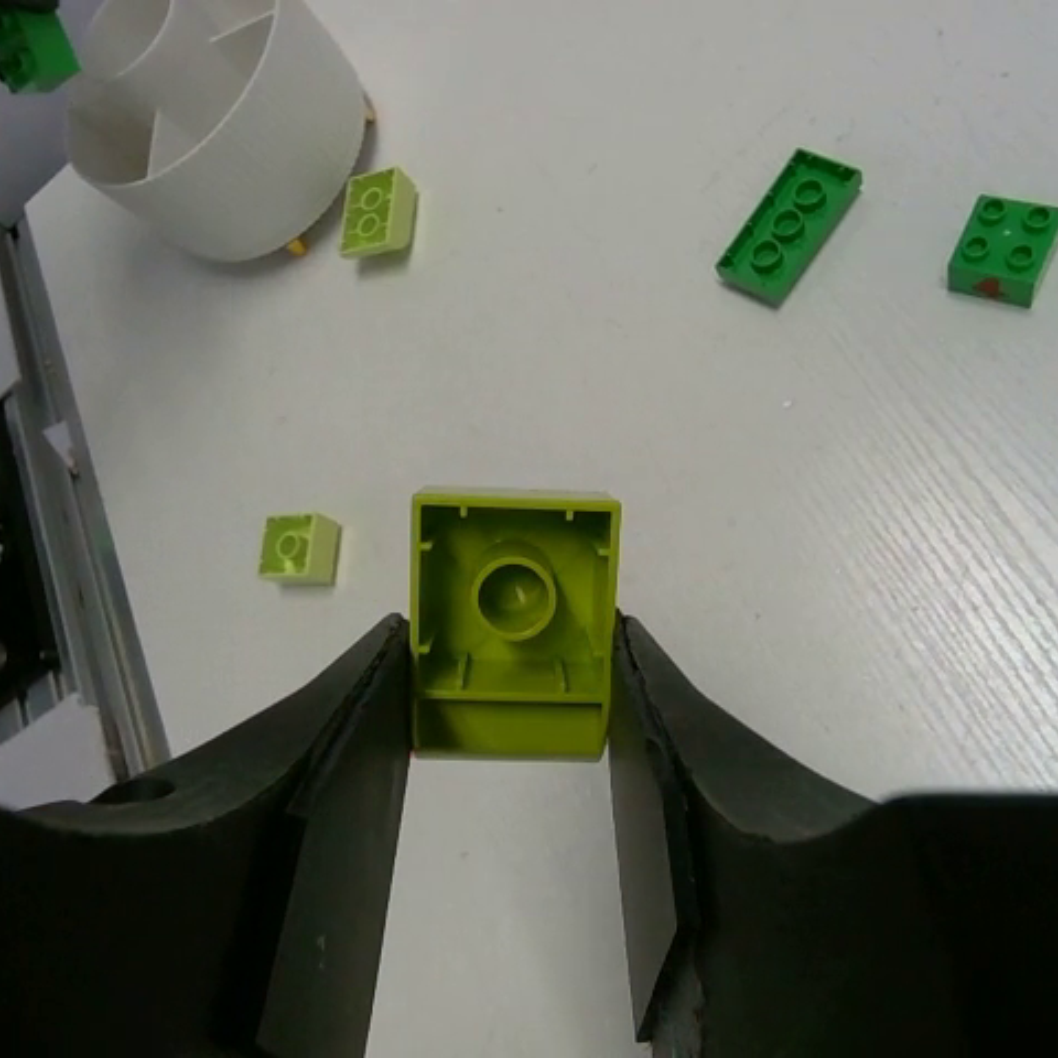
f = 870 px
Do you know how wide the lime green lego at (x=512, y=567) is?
1.2 inches.
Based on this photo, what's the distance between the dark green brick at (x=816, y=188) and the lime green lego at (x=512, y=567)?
12.1 inches.
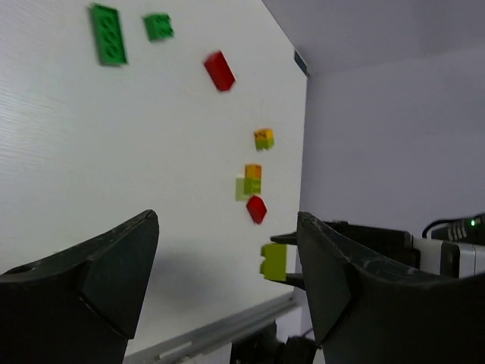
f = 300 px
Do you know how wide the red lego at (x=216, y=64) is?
1.5 inches.
